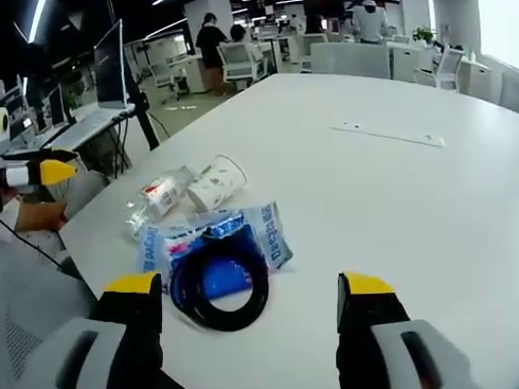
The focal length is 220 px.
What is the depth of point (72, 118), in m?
1.061
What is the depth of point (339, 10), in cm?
230.7
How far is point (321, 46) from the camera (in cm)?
101.2
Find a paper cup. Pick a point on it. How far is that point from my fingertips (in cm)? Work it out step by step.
Where the fingertips would meet: pixel (260, 267), depth ≈ 12.8 cm
Paper cup: pixel (222, 177), depth ≈ 34.2 cm
Forward = object depth − fingertip depth = 34.2 − 12.8 = 21.4 cm
Right of the fingertips ≈ -4.1 cm
Down from the fingertips ≈ -5.3 cm
Straight-line distance = √(forward² + right² + down²) = √(21.4² + (-4.1)² + (-5.3)²) = 22.4 cm
